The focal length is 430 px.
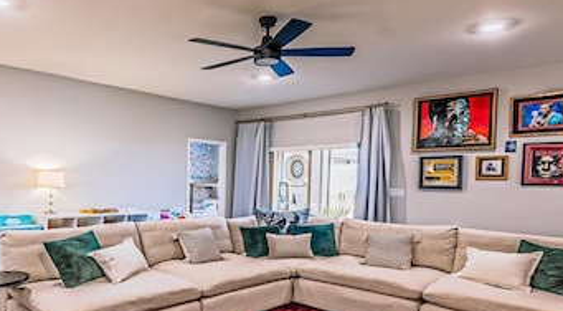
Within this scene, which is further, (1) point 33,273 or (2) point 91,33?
(2) point 91,33

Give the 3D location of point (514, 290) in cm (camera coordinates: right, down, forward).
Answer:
(174, 104, 361)

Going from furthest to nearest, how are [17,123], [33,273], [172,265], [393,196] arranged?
1. [393,196]
2. [17,123]
3. [172,265]
4. [33,273]

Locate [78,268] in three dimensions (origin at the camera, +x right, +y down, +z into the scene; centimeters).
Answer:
(-156, 87, 306)

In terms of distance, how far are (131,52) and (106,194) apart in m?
2.52

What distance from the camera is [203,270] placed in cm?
381

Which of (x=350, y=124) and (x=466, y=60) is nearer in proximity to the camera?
(x=466, y=60)

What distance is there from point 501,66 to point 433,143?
3.83ft

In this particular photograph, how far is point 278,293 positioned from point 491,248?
6.34 feet

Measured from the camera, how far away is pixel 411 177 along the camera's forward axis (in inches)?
249

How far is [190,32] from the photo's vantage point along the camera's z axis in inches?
156

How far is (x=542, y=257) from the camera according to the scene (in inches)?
149

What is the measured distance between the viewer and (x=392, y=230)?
4.66 m

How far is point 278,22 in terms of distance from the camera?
3817 millimetres

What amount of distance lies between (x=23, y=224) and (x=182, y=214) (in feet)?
8.52

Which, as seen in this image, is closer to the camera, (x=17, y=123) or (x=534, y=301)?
(x=534, y=301)

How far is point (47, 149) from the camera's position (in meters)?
5.44

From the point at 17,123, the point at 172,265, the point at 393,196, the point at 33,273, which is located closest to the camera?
the point at 33,273

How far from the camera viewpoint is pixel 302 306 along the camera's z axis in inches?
168

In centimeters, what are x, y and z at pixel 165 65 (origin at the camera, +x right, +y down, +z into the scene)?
(-142, -108, 507)

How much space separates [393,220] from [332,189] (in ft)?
4.46

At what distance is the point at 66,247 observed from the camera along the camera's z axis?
3.11m

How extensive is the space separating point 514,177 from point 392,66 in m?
1.95
